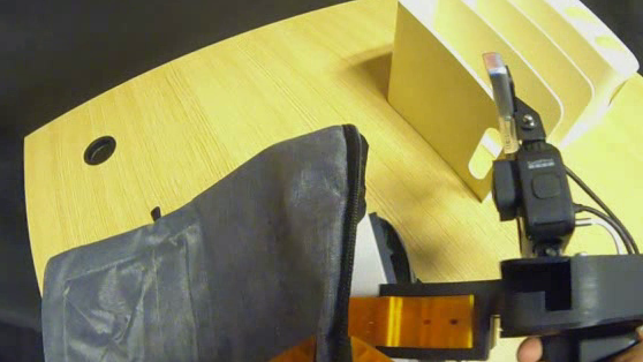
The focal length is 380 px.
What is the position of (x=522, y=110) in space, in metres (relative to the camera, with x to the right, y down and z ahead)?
(0.106, -0.044, 0.171)

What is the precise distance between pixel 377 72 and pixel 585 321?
1.648 feet

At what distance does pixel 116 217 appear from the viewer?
392mm

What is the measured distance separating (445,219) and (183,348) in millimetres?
310

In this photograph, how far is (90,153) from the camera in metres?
0.45

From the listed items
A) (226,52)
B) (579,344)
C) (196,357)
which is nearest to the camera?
(579,344)

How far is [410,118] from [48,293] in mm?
502

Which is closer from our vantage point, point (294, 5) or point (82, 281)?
point (82, 281)

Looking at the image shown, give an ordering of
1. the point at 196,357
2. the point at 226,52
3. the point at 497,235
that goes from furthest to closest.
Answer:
the point at 226,52 → the point at 497,235 → the point at 196,357

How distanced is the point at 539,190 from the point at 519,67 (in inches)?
8.86

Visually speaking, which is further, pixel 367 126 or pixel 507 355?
pixel 367 126

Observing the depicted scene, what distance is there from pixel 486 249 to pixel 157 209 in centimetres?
37.6

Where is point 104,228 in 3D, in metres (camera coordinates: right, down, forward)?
(-0.260, 0.062, 0.383)

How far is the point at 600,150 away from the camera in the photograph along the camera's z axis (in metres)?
0.42

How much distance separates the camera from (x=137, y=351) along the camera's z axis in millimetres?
279

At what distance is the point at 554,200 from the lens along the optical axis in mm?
142

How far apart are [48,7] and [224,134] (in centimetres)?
33.5

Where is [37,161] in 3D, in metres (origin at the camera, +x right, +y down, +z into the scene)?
(-0.439, -0.039, 0.446)

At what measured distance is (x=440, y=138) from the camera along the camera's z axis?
0.42m

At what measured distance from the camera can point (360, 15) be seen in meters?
0.63

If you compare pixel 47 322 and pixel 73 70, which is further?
pixel 73 70

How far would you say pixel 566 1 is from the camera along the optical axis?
1.116ft

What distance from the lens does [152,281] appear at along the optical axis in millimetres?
321
